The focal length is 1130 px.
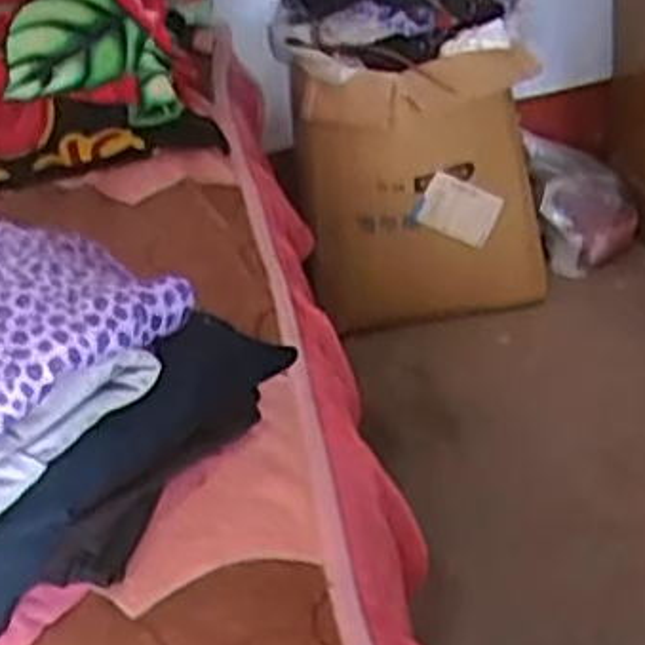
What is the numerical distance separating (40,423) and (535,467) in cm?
81.3

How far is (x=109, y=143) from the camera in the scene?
1.230 metres

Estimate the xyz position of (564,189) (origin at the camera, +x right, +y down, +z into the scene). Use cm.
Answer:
(35.5, -19.5, 165.9)

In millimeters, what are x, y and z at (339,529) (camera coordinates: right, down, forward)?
(13, 151, 820)

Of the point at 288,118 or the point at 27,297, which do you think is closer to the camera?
the point at 27,297

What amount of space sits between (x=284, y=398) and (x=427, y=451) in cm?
53.6

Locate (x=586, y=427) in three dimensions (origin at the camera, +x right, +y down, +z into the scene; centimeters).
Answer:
(33.2, 13.2, 140.7)

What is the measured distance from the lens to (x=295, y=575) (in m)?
0.756

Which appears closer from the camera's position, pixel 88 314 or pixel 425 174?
pixel 88 314

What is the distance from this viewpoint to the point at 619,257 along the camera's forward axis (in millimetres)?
1669

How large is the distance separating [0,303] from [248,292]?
35.8 centimetres

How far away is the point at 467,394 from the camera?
1.488 meters

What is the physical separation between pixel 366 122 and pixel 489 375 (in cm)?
37.4

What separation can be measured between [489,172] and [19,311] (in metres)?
0.891

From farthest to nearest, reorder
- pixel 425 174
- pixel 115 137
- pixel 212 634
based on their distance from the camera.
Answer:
pixel 425 174 → pixel 115 137 → pixel 212 634

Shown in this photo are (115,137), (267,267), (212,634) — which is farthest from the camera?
(115,137)

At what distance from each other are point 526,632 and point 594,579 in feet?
0.333

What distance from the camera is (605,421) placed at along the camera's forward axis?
1.408 meters

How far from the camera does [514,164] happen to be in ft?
4.995

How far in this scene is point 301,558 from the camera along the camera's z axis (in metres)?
0.771

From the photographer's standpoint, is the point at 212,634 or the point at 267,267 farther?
the point at 267,267

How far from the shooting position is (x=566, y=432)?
4.600ft

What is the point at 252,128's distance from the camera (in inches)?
57.24
